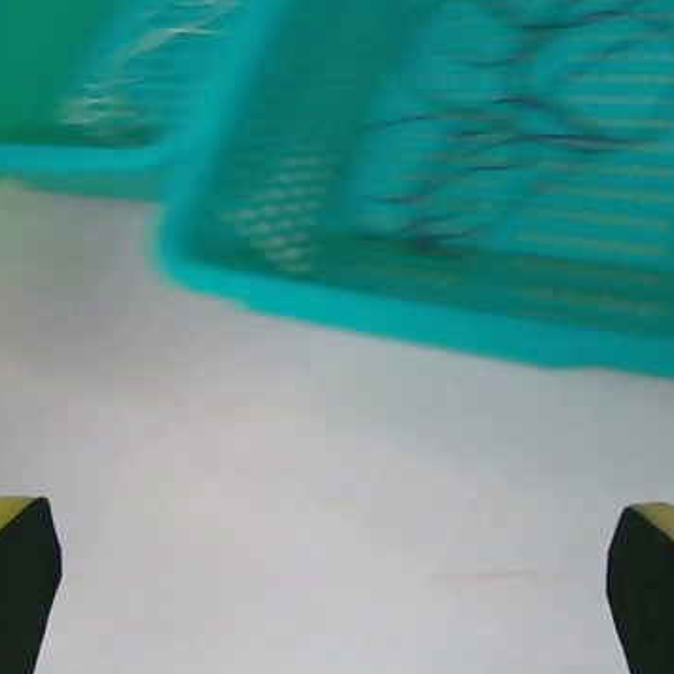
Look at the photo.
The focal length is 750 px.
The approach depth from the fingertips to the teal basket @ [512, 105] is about 35.7 centimeters.
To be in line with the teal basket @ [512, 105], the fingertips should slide 10.5 centimeters right.
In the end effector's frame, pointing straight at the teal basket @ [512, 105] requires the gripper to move down.
